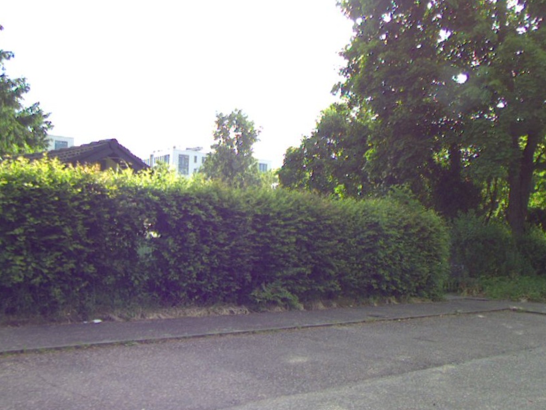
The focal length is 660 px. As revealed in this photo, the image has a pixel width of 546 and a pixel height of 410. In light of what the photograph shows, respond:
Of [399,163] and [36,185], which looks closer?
[36,185]

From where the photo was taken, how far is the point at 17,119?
24.2 meters

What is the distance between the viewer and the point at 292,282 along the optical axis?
13.0m

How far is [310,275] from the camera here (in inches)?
543

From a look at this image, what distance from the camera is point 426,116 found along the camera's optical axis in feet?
68.9

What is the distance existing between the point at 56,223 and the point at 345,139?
21.4 meters

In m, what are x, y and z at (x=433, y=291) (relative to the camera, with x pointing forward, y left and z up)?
(17.03, -3.88, -2.09)

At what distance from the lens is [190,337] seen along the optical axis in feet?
28.6

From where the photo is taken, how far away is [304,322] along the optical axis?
1080 centimetres

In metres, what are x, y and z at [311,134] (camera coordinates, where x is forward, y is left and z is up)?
(30.20, -1.61, 2.96)

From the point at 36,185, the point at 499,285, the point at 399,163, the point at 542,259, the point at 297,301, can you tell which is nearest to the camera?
the point at 36,185

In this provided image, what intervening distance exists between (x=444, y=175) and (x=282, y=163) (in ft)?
24.0

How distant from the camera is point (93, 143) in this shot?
13.5 metres

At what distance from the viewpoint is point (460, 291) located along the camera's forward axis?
783 inches

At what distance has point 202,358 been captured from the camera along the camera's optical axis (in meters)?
7.46

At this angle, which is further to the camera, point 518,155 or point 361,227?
point 518,155

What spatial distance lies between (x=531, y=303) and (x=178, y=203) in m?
10.7

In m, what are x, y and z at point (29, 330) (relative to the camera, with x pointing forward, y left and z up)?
(8.03, 3.10, -1.54)

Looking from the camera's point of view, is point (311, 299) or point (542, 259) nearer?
point (311, 299)

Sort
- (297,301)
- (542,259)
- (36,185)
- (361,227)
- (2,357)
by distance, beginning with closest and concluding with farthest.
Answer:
(2,357) < (36,185) < (297,301) < (361,227) < (542,259)

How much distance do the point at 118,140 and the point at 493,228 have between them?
12077 millimetres

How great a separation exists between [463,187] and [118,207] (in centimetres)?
1701

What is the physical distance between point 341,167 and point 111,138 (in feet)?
53.0
